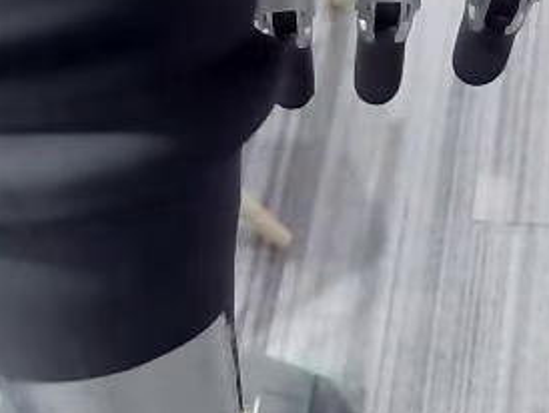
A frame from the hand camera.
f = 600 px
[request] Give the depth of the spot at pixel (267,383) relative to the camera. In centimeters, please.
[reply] 57.1
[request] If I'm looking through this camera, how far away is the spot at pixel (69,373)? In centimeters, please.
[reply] 5.3
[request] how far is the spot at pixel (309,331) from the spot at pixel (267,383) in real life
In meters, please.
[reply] 0.103
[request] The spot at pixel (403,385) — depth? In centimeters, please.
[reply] 59.5
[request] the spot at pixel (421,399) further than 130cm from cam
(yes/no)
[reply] No
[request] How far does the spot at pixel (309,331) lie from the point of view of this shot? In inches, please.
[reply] 26.0
